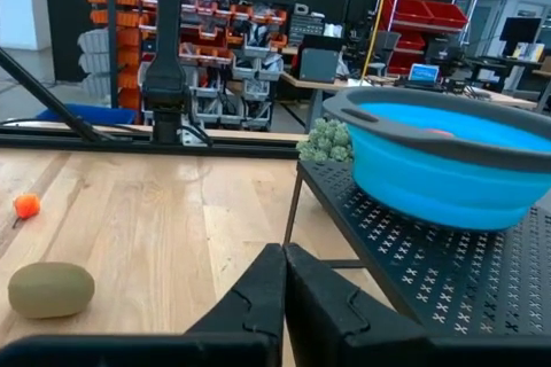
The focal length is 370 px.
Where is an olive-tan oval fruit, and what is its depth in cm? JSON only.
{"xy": [49, 286], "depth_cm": 32.5}
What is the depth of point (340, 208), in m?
0.308
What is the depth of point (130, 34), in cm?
249.5
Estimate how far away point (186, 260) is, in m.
0.444
